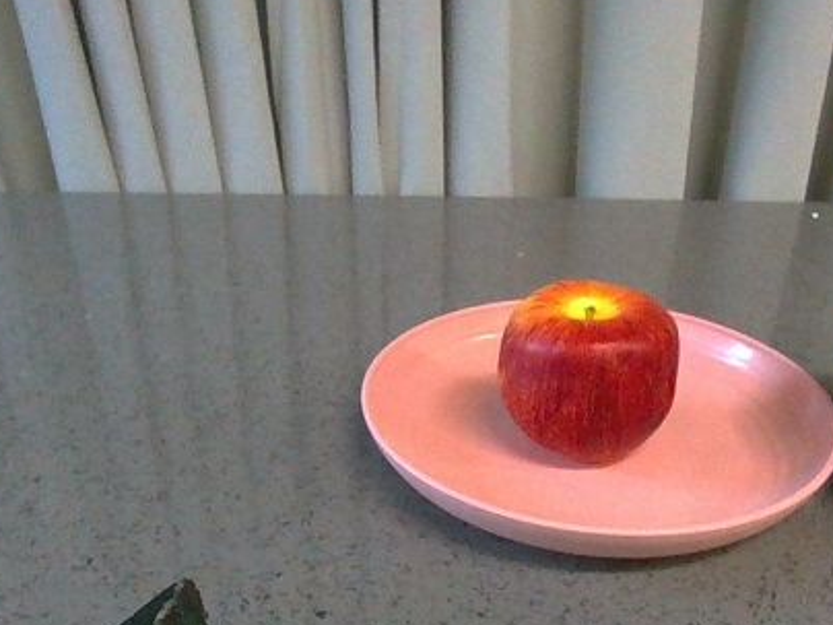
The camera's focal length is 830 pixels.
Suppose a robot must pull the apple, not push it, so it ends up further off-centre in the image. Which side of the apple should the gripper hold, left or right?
right
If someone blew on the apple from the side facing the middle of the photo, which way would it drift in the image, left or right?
right
